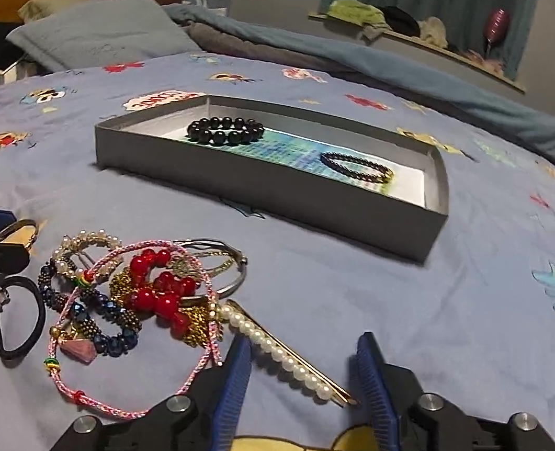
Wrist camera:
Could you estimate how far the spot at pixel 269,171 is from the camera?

20.0 centimeters

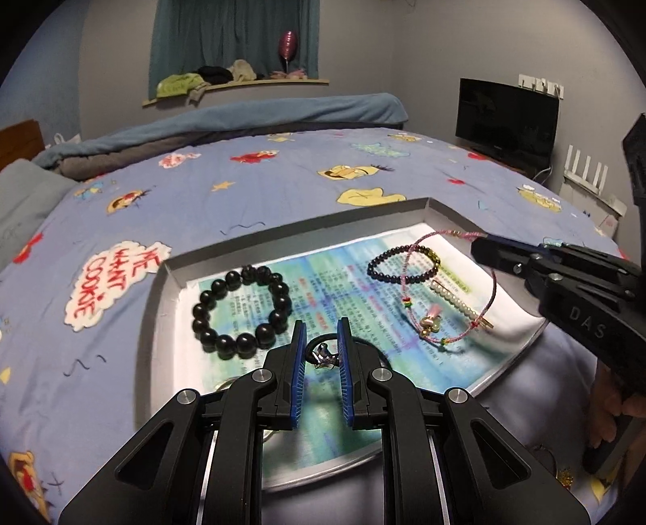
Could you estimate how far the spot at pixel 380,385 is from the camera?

7.1 centimeters

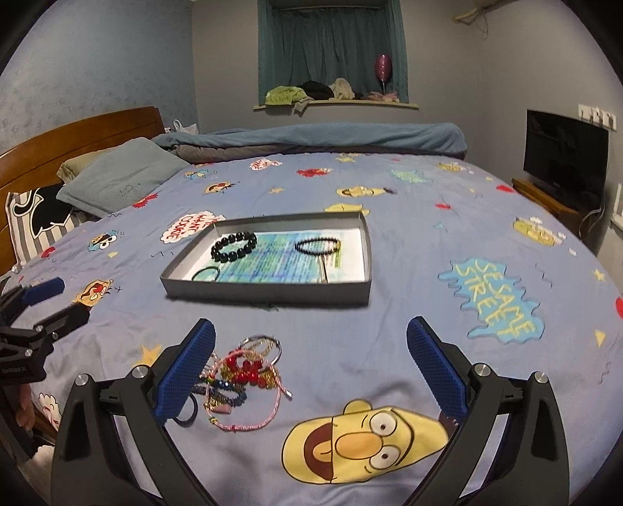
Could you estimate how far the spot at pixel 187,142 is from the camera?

121.0 centimeters

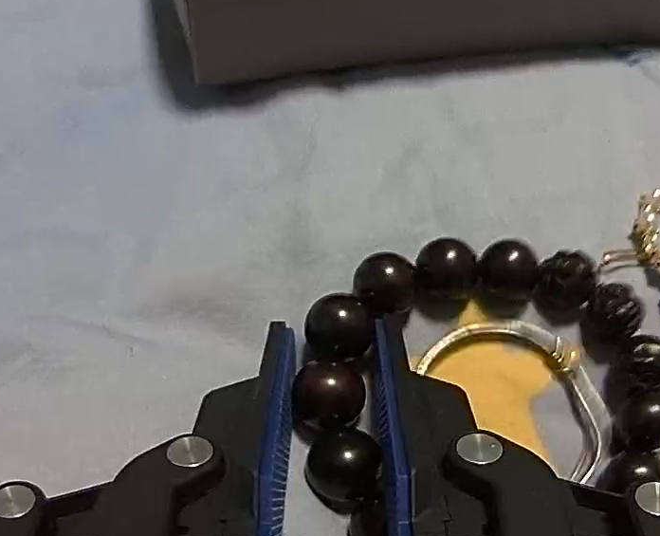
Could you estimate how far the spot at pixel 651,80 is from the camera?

19.9 centimeters

